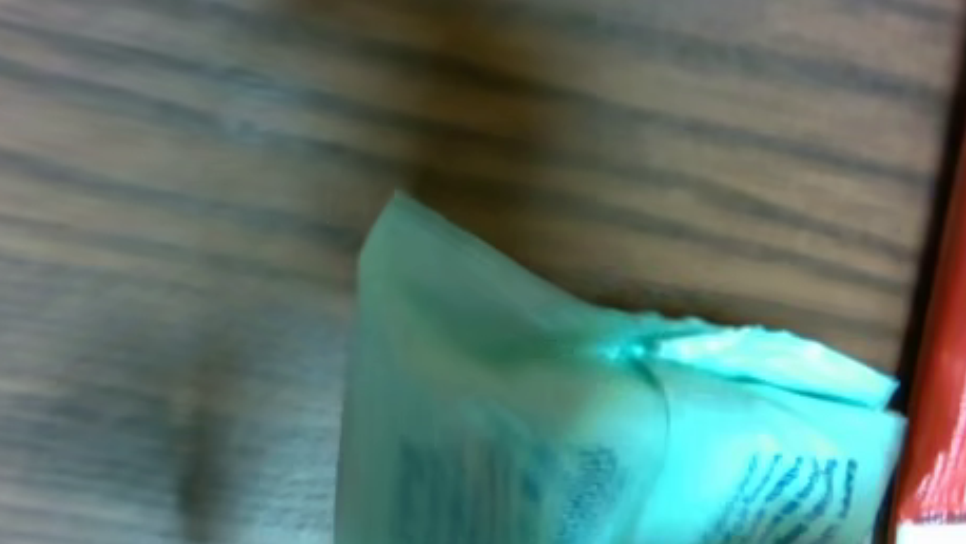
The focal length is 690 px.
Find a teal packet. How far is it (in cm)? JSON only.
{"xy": [619, 467], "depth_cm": 8.7}
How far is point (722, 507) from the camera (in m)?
0.090
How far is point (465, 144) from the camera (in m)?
0.084
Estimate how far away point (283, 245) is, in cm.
8.7
